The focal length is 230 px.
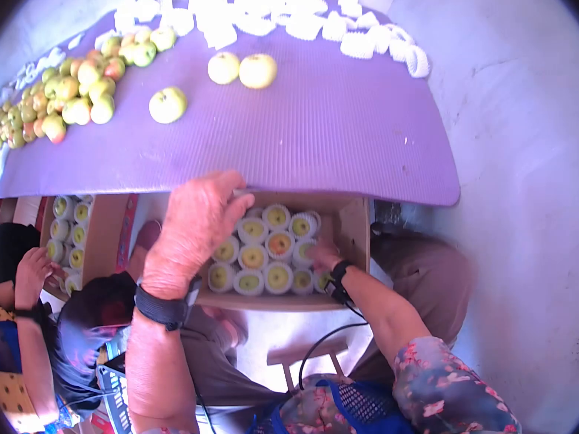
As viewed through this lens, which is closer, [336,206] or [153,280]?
[153,280]

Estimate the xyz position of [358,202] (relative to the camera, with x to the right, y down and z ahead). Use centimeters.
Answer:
(17.2, -3.6, 54.7)

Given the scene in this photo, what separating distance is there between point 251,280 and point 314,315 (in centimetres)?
26.4

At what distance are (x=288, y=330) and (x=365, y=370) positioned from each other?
0.368m

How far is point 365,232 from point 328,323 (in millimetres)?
355

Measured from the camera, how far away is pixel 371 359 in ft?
1.148

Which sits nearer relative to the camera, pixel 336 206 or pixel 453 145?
pixel 453 145

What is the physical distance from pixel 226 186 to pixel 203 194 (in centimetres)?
2.6

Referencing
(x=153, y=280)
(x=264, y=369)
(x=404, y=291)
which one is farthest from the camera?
(x=264, y=369)

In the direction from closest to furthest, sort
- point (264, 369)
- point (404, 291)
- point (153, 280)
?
1. point (153, 280)
2. point (404, 291)
3. point (264, 369)

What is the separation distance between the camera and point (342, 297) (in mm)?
447

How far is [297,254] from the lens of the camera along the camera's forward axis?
0.620 meters

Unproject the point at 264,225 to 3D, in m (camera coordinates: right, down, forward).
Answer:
(-0.071, 0.023, 0.635)

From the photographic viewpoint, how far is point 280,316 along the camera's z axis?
0.678 metres

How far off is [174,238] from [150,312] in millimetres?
77

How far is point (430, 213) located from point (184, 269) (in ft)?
1.703

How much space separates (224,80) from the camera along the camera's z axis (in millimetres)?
354

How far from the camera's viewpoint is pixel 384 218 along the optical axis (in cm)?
71.9

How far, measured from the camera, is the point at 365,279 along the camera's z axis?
1.270 ft

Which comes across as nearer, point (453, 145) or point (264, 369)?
point (453, 145)

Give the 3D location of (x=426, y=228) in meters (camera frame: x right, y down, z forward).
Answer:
(0.335, 0.026, 0.486)

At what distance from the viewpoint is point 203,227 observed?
204 mm

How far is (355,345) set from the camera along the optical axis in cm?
66.4
